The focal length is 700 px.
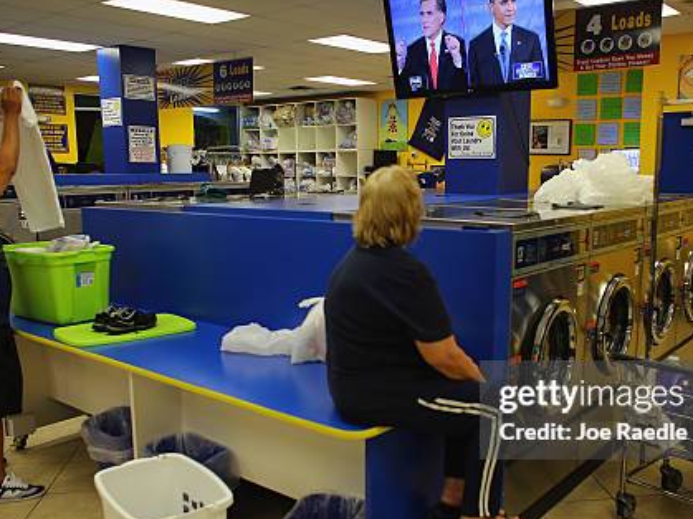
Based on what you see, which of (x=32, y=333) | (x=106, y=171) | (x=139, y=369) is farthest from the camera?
(x=106, y=171)

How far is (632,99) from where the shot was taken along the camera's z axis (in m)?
7.98

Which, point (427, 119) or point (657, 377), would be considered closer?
point (657, 377)

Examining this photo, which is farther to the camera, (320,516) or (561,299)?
(561,299)

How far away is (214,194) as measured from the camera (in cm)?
527

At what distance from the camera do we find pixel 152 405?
9.76ft

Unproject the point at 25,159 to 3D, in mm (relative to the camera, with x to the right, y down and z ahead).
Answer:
(-1564, -485, 3576)

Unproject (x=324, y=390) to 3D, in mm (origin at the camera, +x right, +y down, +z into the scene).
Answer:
(-76, 472, 2513)

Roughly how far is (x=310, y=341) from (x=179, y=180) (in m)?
5.41

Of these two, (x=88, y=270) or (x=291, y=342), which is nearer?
(x=291, y=342)

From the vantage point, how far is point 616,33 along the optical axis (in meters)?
6.03

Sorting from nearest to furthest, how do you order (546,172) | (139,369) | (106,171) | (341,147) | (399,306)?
(399,306) → (139,369) → (546,172) → (106,171) → (341,147)

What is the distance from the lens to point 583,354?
3211 mm

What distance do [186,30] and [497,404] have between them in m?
6.75

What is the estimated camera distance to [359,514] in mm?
2274

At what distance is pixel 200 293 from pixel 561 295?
178 centimetres

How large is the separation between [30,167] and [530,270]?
2485mm

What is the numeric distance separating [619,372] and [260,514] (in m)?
1.85

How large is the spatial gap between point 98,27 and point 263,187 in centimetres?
404

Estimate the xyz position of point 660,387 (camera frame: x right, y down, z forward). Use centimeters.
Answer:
(129, 53, 281)

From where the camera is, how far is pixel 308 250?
120 inches

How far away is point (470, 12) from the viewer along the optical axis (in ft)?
14.4

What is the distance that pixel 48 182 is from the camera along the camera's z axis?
364 centimetres
